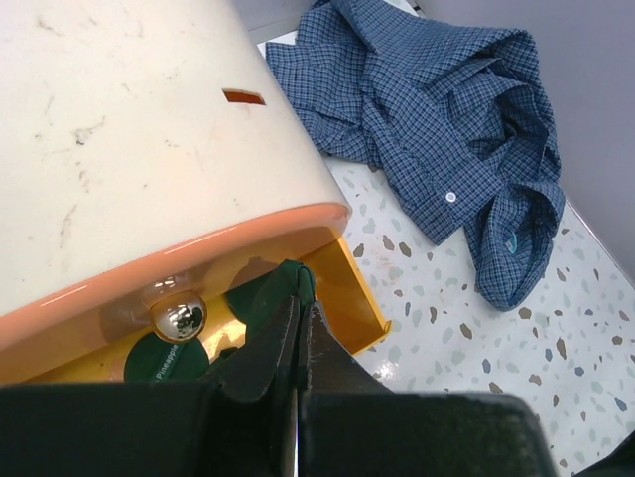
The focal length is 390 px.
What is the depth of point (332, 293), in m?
0.27
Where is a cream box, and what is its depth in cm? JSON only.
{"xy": [150, 130], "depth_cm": 13.8}
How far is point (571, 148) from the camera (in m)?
0.59
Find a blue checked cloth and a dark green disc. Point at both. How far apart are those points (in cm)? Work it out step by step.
Blue checked cloth: at (446, 110), depth ≈ 49.2 cm
Dark green disc: at (290, 279), depth ≈ 15.0 cm
Difference in the image plane ≈ 24.9 cm
Depth difference = 49.2 - 15.0 = 34.2 cm
Distance = √(difference in the image plane² + depth difference²) = √(24.9² + 34.2²) = 42.3 cm
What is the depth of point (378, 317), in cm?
23.4
